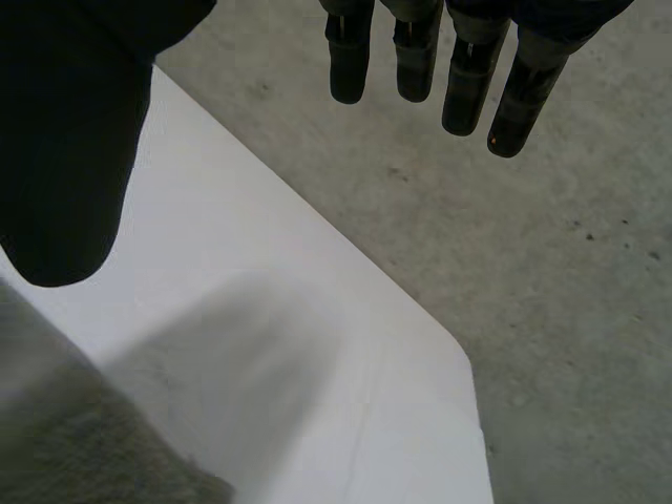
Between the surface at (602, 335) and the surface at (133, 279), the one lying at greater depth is the surface at (602, 335).
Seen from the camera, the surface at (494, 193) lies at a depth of 51.2 centimetres.
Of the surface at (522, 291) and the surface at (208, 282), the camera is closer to the surface at (208, 282).
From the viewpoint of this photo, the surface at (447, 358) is 48.6 centimetres away.
